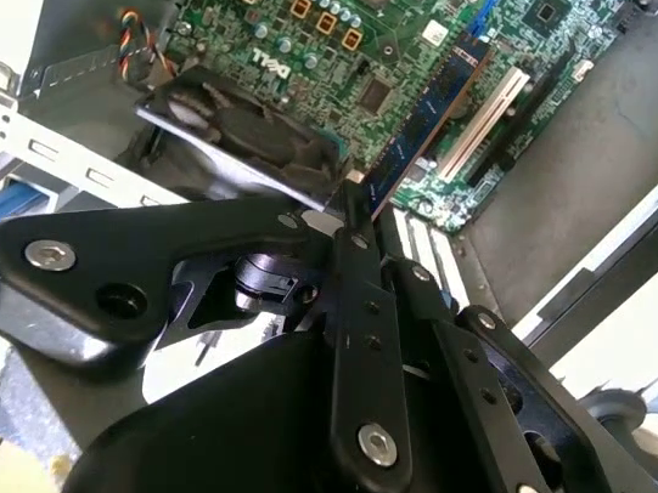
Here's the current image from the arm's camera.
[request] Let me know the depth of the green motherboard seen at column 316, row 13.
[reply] 29.5 cm.
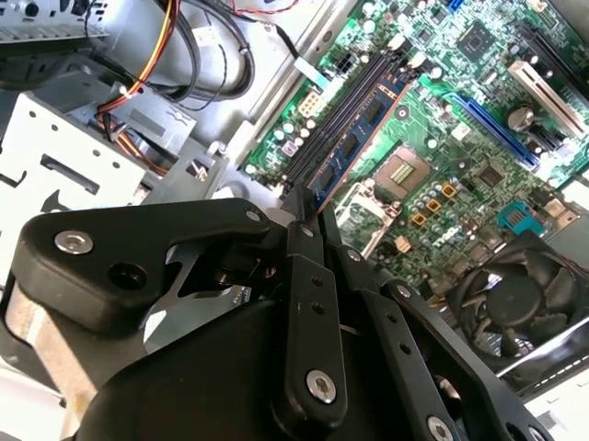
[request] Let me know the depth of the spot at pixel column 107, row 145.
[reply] 17.3 cm.
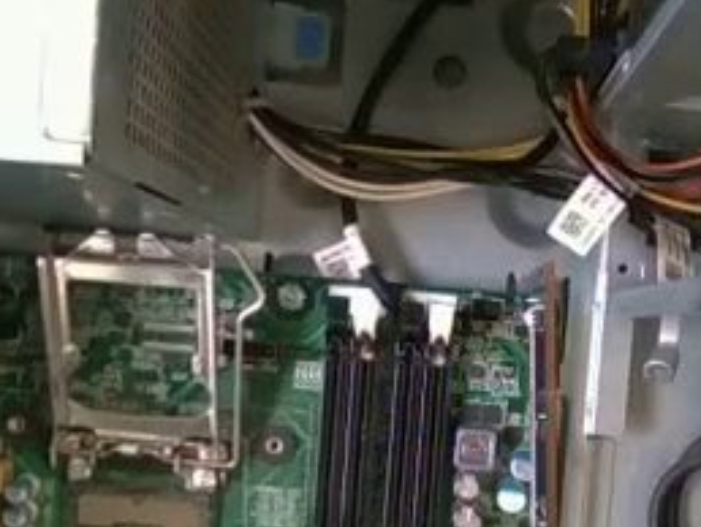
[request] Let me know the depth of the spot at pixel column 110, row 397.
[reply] 31.6 cm.
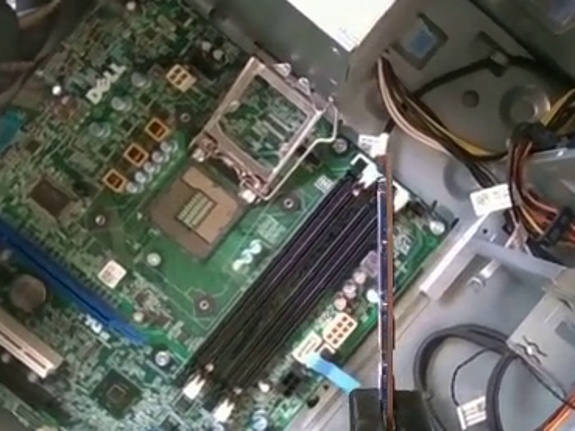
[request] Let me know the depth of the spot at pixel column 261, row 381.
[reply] 34.4 cm.
